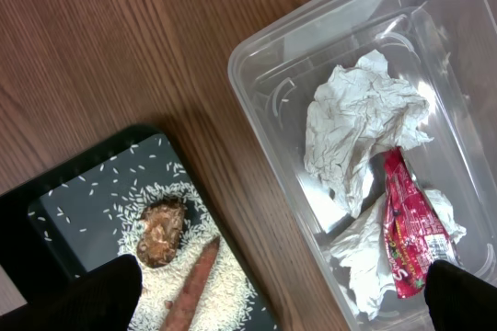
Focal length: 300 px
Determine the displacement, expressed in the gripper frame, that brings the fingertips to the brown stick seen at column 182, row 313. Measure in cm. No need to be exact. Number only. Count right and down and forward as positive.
-10, 18, 12
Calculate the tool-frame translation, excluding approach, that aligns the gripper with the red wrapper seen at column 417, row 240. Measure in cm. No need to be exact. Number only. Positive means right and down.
12, 11
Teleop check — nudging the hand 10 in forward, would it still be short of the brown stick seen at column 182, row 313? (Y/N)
N
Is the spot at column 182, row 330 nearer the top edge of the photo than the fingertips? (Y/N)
N
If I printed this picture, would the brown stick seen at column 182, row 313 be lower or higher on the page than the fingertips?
lower
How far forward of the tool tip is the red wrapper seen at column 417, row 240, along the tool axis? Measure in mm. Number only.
145
